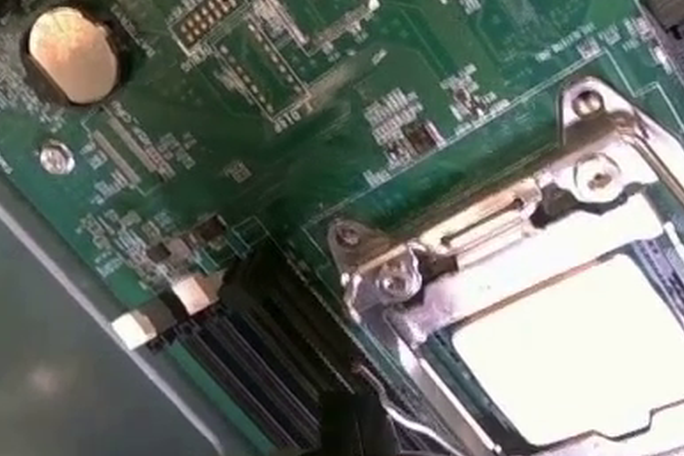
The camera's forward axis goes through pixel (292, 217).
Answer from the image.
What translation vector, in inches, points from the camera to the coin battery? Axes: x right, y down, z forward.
[-1.8, -1.3, 5.6]

